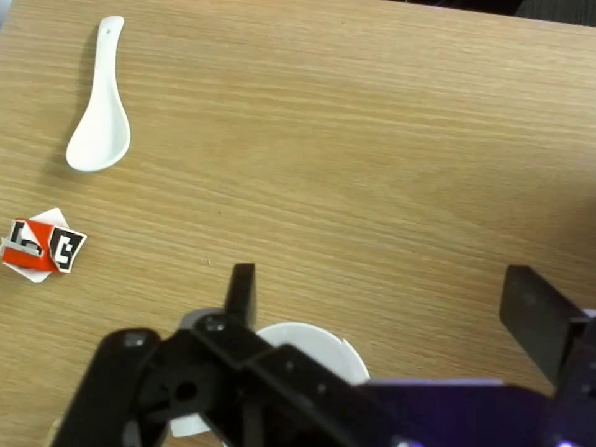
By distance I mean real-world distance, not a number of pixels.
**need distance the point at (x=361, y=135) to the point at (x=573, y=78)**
15.1 cm

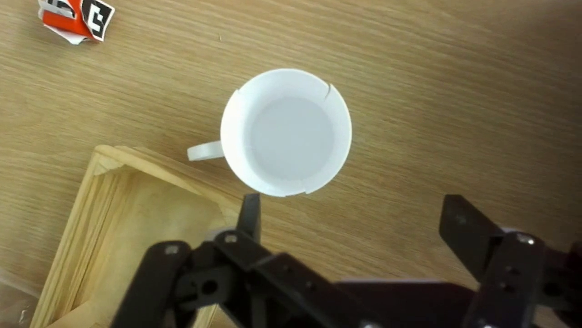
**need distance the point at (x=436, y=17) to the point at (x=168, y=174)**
22.4 cm

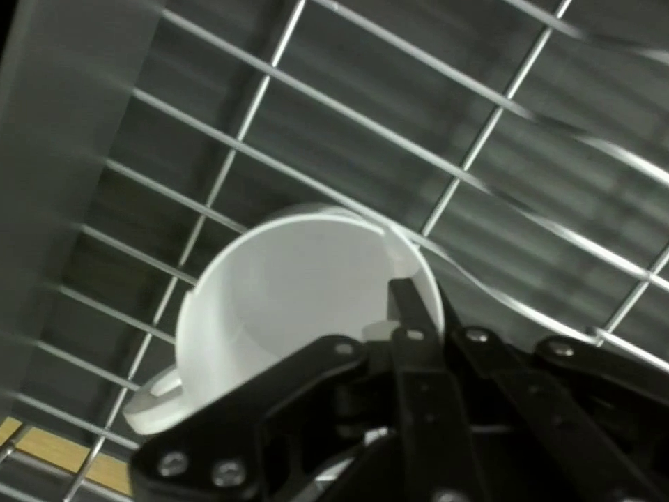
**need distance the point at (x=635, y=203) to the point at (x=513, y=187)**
5.7 cm

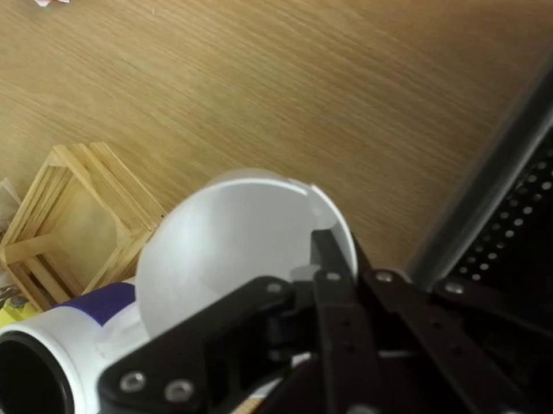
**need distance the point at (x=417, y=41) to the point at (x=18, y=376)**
36.7 cm

